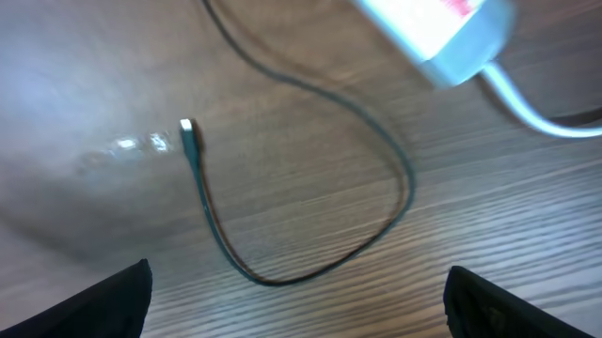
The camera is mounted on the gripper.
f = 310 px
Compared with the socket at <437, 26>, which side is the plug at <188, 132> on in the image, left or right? left
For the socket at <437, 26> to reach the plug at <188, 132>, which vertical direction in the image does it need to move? down
